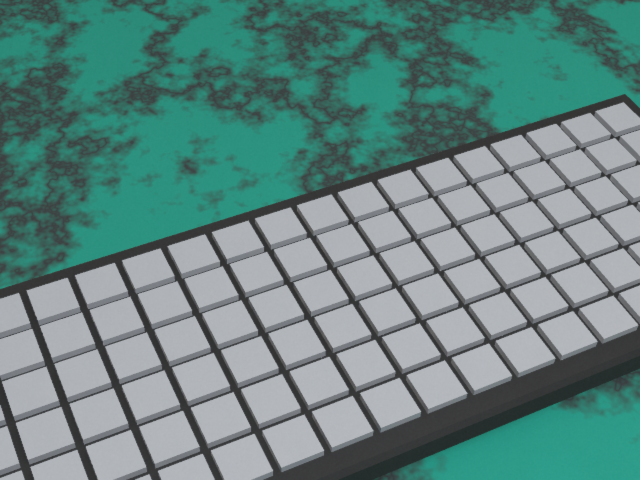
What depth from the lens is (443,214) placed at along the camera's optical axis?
0.440 meters

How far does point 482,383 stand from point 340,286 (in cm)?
6.8

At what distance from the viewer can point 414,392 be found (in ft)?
1.251

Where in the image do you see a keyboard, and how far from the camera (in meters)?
(339,319), 0.400 meters

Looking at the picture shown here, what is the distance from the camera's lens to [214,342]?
1.294 feet

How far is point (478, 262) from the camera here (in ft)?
1.385

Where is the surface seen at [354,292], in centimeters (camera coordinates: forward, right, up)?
(40.9, 1.3, -2.0)

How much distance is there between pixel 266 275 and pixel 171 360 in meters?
0.053

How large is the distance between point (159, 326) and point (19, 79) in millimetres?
185

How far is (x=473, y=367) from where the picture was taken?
38.7cm

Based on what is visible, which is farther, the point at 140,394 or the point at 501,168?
the point at 501,168

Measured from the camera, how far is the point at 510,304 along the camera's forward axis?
408 millimetres

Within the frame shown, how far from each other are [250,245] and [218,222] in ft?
0.069

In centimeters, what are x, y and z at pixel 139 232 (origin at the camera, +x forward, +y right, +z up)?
(45.1, -7.7, 0.3)

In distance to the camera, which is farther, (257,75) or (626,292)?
(257,75)

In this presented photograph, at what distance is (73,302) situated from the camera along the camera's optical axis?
15.81 inches

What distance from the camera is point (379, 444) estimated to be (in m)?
0.367

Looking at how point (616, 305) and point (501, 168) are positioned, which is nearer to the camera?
point (616, 305)
